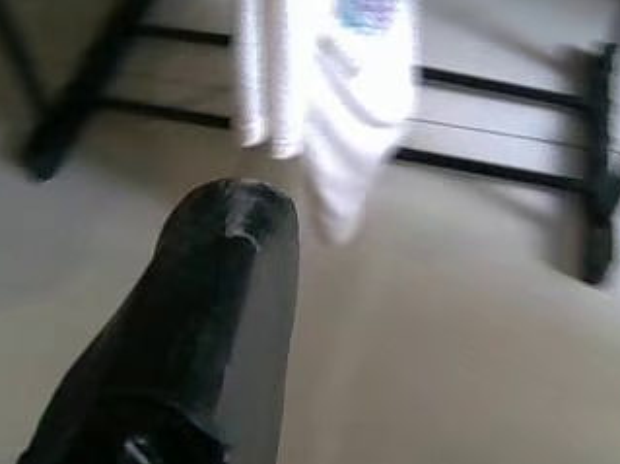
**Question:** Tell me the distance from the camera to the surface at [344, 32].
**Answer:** It's roughly 23.3 inches from the lens.

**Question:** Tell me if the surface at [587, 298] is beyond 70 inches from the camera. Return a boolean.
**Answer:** False

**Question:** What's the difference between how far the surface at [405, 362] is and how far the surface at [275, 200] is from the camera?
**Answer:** by 27.7 inches

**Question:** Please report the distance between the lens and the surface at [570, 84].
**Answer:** 39.7 inches, roughly.

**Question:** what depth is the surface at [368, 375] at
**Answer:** It's 31.4 inches away.

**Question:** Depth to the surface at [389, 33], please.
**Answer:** The depth is 25.6 inches.

